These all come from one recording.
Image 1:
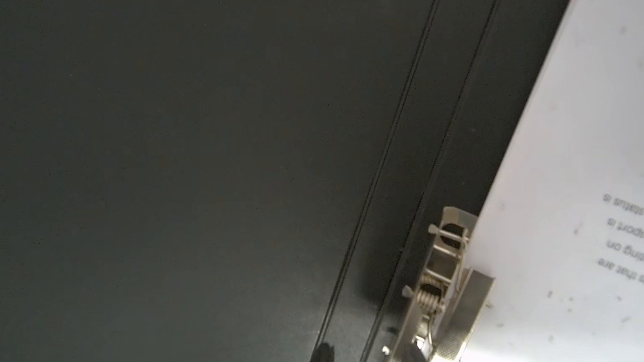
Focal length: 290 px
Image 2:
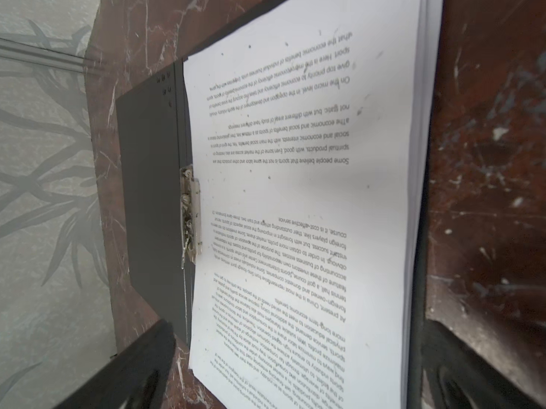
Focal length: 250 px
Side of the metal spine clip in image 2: left.
